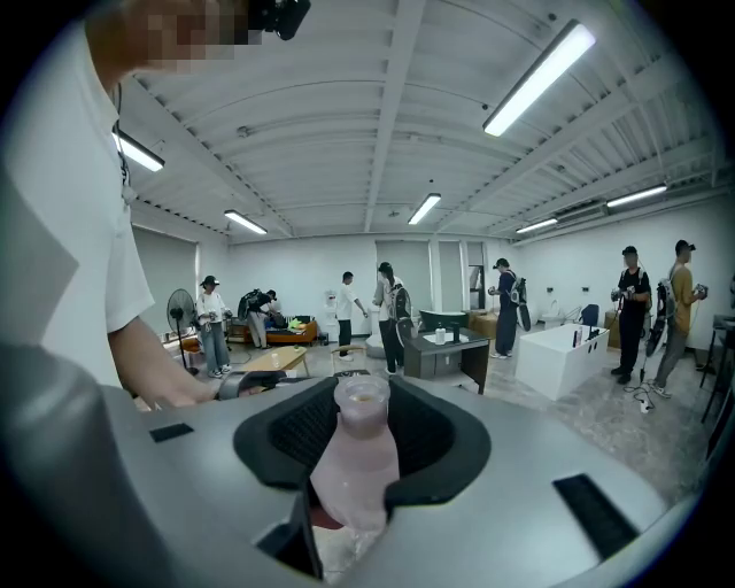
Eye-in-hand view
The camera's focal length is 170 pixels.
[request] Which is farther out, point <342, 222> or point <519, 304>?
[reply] Point <342, 222>.
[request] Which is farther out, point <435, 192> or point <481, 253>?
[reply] Point <481, 253>.
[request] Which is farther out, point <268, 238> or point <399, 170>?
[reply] Point <268, 238>.
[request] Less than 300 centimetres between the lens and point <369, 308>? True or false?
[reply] False.
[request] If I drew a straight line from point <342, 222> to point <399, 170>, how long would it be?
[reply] 220 centimetres.
